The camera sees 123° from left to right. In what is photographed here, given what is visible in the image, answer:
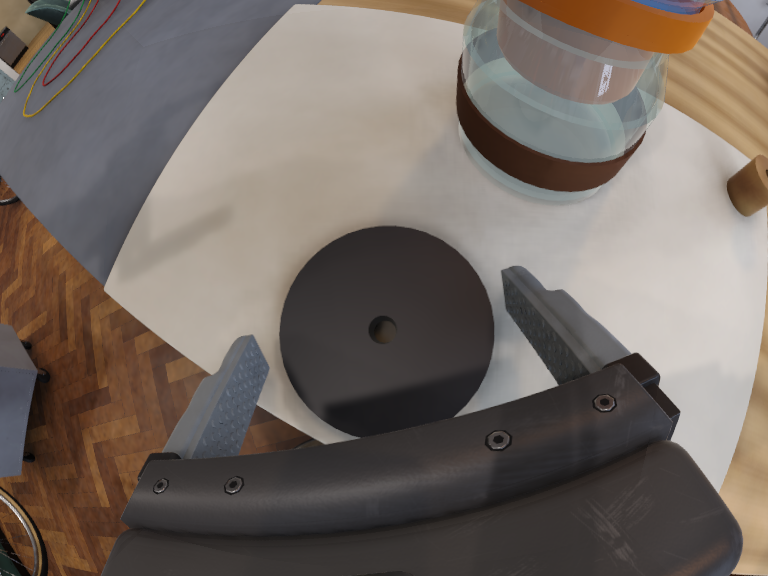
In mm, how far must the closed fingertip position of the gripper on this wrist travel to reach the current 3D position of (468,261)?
59

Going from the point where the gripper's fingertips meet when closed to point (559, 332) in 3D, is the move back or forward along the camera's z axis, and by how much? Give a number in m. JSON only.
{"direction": "back", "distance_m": 0.057}

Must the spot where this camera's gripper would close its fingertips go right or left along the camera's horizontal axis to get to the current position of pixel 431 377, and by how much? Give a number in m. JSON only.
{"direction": "right", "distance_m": 0.023}

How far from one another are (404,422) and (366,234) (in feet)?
0.29

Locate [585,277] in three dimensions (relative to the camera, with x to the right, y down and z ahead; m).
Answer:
(0.105, -0.005, 0.166)

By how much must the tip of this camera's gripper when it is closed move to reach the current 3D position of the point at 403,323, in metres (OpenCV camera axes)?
(0.011, 0.001, 0.006)

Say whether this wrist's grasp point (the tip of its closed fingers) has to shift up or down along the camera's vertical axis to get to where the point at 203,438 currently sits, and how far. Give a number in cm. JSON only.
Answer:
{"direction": "down", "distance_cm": 3.2}

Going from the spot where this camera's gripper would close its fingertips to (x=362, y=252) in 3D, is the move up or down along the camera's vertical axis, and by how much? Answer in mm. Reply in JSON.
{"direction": "up", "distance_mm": 32}

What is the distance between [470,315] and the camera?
0.15 meters

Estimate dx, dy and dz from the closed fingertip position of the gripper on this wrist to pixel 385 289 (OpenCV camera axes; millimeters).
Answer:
(3, -14, 11)

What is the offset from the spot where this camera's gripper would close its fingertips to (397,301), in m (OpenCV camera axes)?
(0.009, -0.009, 0.009)

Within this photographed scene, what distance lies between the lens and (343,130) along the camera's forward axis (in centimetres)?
20.6

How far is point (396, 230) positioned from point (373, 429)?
0.304 feet

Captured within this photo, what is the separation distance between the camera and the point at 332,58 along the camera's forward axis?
0.22 m

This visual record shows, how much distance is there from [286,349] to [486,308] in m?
0.09

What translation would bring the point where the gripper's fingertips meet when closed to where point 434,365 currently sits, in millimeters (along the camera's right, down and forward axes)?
(24, 19, 0)

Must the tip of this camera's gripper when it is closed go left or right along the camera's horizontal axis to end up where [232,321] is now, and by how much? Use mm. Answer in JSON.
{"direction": "left", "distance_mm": 82}

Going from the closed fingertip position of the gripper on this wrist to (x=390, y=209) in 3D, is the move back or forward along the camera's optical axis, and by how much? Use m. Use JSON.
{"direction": "forward", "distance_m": 0.037}

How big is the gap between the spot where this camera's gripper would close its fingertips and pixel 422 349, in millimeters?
23

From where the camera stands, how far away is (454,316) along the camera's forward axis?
0.511 ft
